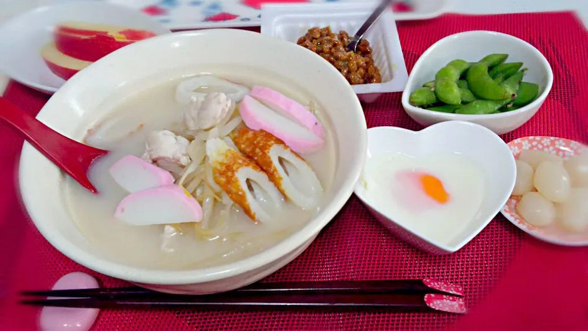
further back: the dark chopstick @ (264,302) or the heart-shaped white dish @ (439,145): the heart-shaped white dish
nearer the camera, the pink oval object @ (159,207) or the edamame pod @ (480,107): the pink oval object
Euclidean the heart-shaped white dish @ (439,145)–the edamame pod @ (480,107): 4.0 centimetres
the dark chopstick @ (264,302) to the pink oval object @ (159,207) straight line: 7.6 centimetres
